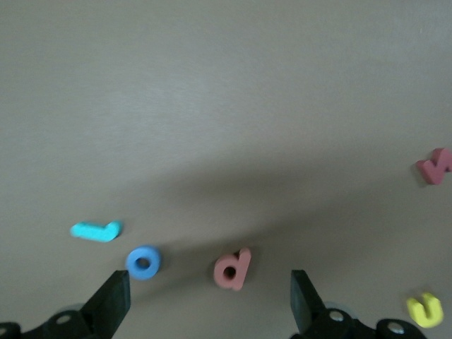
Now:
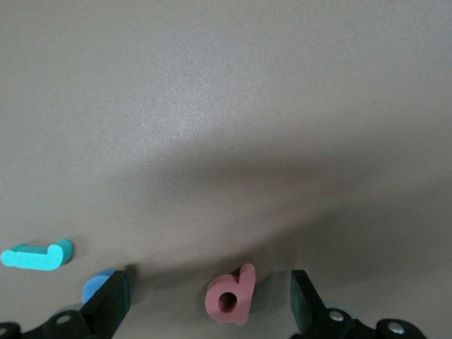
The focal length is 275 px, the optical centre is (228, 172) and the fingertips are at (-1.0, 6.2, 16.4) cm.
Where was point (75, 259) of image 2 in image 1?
[124, 234]
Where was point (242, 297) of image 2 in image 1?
[240, 270]
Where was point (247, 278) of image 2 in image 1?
[245, 257]
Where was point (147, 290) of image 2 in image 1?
[172, 261]
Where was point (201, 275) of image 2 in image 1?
[212, 253]
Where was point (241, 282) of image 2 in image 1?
[240, 259]
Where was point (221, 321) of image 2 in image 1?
[223, 287]
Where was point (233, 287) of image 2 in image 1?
[234, 263]
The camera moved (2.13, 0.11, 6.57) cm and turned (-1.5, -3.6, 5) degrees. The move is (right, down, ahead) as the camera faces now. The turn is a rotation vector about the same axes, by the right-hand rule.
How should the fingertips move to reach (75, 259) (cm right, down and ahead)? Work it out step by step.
Same point in image 1: (124, 234)
Lens distortion: small
Without the rotation = (124, 234) rotated by (1.5, 3.6, -5) degrees = (149, 233)
Parallax in x = 149 - 75 = 74 px
Pixels from centre = 149 - 228 = -79 px
Depth = (focal length * move right - pixels from centre * move ahead) / parallax = (275 * 2.13 - (-79) * 6.57) / 74 = (585.75 - (-519.03)) / 74 = 1104.78 / 74 = 14.9 cm
Right of the camera = (x - centre x) * depth / focal length = (75 - 228) * 14.9 / 275 = -8.3 cm
Down from the camera = (y - centre y) * depth / focal length = (259 - 172) * 14.9 / 275 = 4.7 cm
Offset = (right, down, depth) - fingertips = (-8.3, 4.7, 14.9) - (-1.0, 6.2, 16.4) = (-7.3, -1.5, -1.5) cm
If I closed now, would that point be between the fingertips? no
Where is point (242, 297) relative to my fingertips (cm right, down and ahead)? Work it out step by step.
Same point in image 1: (240, 270)
Lens distortion: small
Without the rotation = (240, 270) rotated by (1.5, 3.6, -5) degrees = (265, 260)
Parallax in y = 260 - 297 = -37 px
Pixels from centre = 260 - 172 = 88 px
Depth = (focal length * move down - pixels from centre * move ahead) / parallax = (275 * 0.11 - 88 * 6.57) / (-37) = (30.25 - 578.16) / (-37) = -547.91 / (-37) = 14.8 cm
Right of the camera = (x - centre x) * depth / focal length = (242 - 228) * 14.8 / 275 = 0.8 cm
Down from the camera = (y - centre y) * depth / focal length = (297 - 172) * 14.8 / 275 = 6.7 cm
Offset = (right, down, depth) - fingertips = (0.8, 6.7, 14.8) - (-1.0, 6.2, 16.4) = (1.8, 0.5, -1.6) cm
If I closed now, would that point be between the fingertips? yes
